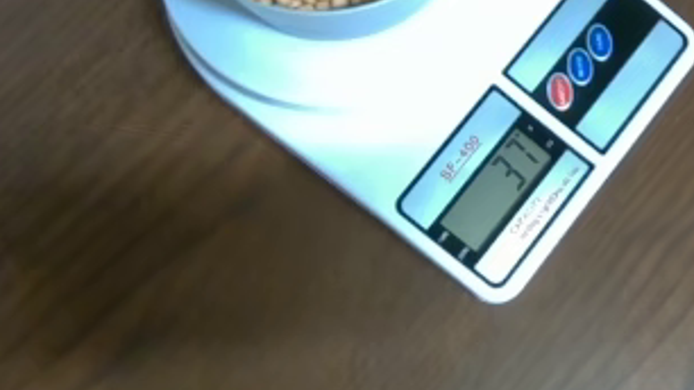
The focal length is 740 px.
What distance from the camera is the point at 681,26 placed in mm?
309

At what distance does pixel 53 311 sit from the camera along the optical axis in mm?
332

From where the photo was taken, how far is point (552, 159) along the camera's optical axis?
11.90 inches

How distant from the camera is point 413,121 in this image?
308 millimetres

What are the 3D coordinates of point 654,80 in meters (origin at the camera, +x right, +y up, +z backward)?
(0.134, 0.051, -0.306)

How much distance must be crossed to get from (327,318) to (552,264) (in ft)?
0.323

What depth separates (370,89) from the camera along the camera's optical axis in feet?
0.992

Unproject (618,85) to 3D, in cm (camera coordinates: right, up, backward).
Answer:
(11.7, 4.8, -30.7)

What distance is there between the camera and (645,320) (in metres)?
0.296

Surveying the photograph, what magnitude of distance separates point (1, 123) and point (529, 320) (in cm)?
24.6

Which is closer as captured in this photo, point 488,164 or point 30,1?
point 488,164

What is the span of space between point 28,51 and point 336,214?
158 millimetres

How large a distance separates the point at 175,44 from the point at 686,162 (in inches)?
9.29

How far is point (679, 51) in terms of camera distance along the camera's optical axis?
0.307 metres

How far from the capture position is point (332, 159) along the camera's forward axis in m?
0.308

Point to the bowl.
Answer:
(320,1)

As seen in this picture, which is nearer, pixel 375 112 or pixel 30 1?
pixel 375 112

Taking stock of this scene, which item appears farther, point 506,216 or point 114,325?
point 114,325
